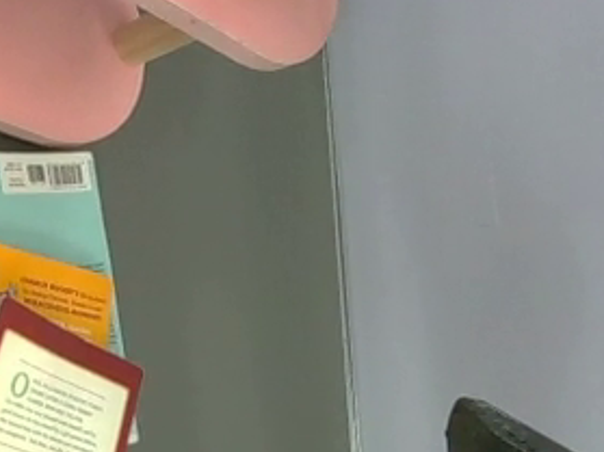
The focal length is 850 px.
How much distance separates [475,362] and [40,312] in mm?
529

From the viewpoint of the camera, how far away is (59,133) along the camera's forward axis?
0.54m

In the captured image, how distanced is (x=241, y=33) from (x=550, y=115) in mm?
522

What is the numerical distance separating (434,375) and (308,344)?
6.62 inches

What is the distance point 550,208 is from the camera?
87.3cm

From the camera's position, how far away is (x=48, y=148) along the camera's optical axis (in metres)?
0.56

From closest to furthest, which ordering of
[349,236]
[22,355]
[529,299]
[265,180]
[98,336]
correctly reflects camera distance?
[22,355] → [98,336] → [265,180] → [529,299] → [349,236]

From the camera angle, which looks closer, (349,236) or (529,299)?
(529,299)

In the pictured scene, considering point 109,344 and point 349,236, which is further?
point 349,236

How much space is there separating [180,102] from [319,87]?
253 millimetres

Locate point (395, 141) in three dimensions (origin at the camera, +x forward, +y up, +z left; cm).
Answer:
(96.7, 9.1, -10.0)

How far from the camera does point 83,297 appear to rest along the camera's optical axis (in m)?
0.52

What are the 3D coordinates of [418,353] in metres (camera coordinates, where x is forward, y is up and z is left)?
(0.916, -0.137, -0.123)

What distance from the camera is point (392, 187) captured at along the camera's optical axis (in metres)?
0.96

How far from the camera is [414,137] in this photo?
95.8 centimetres

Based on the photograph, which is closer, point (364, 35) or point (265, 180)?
point (265, 180)

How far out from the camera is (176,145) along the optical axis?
693mm

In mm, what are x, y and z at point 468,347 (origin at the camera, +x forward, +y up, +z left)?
(891, -126, -170)

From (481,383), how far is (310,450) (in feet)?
0.68

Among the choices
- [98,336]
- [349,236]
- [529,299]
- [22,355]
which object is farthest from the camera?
[349,236]

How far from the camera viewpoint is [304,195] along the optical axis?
0.86 meters

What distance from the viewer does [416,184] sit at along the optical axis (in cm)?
94.7

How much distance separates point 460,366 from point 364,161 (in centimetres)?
25.4
